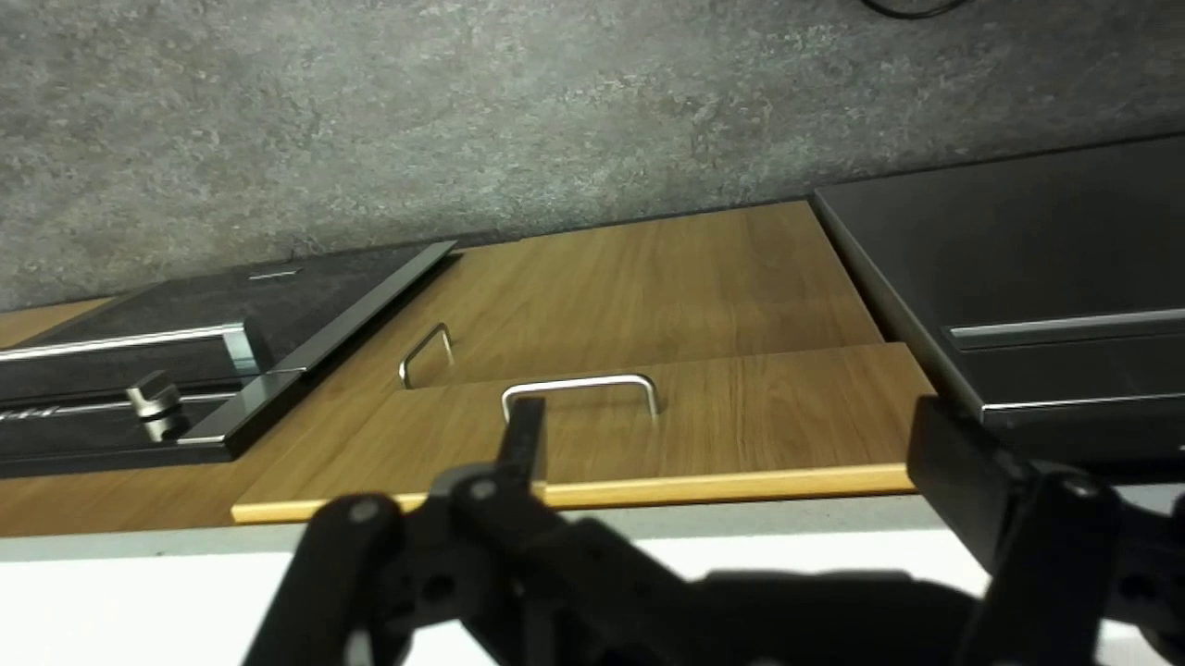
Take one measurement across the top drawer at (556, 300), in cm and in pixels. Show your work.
Physical size ~ 53.9 cm
Endpoints: (395, 317), (844, 271)
Size in pixels = sqrt((844 - 395)**2 + (317 - 271)**2) = 451 px
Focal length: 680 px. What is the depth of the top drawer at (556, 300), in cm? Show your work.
Depth = focal length * physical size / size in pixels = 680 * 53.9 / 451 = 81.3 cm
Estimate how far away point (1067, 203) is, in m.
0.711
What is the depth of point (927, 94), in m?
1.049
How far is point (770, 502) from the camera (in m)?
0.363
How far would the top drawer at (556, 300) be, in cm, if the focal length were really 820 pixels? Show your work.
Depth = focal length * physical size / size in pixels = 820 * 53.9 / 451 = 98.0 cm
